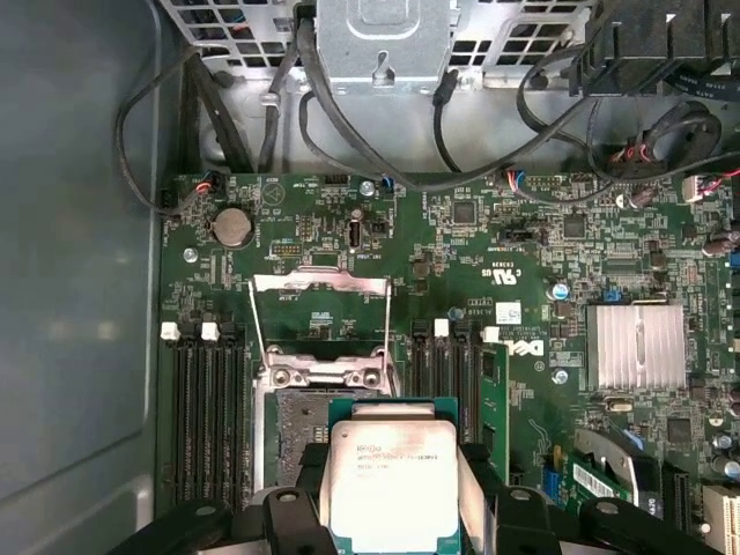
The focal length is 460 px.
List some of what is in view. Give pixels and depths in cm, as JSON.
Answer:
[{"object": "metal cover", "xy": [320, 281], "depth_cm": 24.2}, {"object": "chip", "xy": [393, 479], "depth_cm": 15.3}, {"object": "socket", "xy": [298, 434], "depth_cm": 23.6}]

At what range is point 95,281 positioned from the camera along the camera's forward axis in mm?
194

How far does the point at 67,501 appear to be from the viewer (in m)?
0.176

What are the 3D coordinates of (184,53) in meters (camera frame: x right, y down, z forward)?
(-0.095, -0.119, 0.236)

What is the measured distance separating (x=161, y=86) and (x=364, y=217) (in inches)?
5.10

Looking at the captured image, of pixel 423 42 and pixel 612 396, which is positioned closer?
pixel 423 42

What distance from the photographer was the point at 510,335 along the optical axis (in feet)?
0.785

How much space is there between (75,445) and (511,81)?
282 millimetres

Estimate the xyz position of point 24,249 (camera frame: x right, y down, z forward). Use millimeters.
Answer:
(-116, -11, 154)

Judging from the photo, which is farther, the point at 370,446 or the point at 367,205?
the point at 367,205

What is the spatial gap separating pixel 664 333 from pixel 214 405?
23.2cm

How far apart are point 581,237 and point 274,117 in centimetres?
18.2

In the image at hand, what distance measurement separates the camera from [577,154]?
0.256m

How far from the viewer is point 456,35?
22.6 centimetres

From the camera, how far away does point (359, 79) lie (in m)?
0.166

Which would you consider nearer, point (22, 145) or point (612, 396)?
point (22, 145)

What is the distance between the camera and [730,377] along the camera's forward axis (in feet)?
0.769

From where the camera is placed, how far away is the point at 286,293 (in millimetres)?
243
